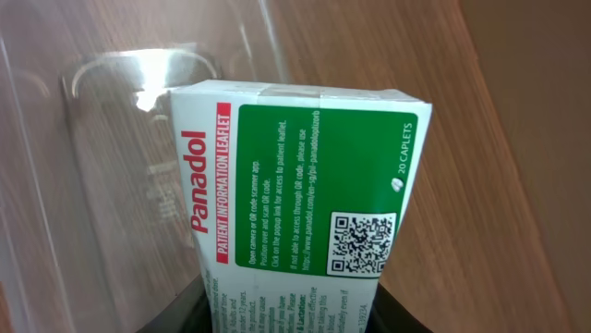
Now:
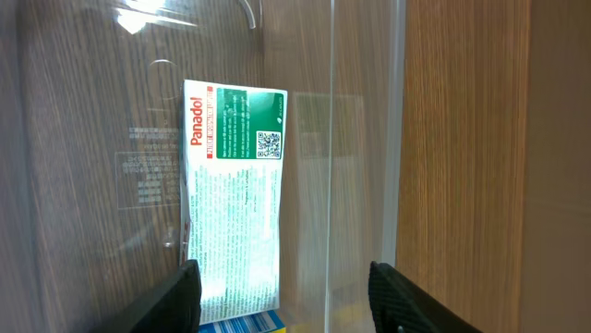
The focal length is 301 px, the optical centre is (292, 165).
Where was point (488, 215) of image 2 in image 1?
[477, 172]
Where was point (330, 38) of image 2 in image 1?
[276, 67]
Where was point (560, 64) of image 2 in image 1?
[492, 25]
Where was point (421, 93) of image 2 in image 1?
[369, 86]
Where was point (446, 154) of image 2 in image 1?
hidden
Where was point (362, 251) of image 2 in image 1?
hidden
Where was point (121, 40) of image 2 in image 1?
[128, 112]
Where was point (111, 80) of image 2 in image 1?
[126, 140]
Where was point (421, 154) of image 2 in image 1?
hidden
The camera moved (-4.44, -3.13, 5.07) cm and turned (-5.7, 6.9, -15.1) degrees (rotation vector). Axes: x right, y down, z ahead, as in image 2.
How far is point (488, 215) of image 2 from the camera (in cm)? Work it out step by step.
Match in image 1: (477, 172)
Lens distortion: small
With the camera's turn undone = (477, 172) rotated by (5.7, -6.9, 15.1) degrees = (426, 183)
Parallax in x = 426 − 488 = -62 px
Pixels from centre = 426 − 292 = 134 px
Depth = (focal length × move right − pixels from centre × move ahead) / parallax = (301 × (-4.44) − 134 × 5.07) / (-62) = (-1336.44 − 679.38) / (-62) = -2015.82 / (-62) = 32.5 cm
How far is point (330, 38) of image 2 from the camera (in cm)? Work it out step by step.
Match in image 1: (276, 67)
Lens distortion: small
With the camera's turn undone = (276, 67) rotated by (5.7, -6.9, 15.1) degrees = (270, 26)
Parallax in x = 270 − 330 = -60 px
Pixels from centre = 270 − 292 = -22 px
Depth = (focal length × move right − pixels from centre × move ahead) / parallax = (301 × (-4.44) − (-22) × 5.07) / (-60) = (-1336.44 − (-111.54)) / (-60) = -1224.9 / (-60) = 20.4 cm
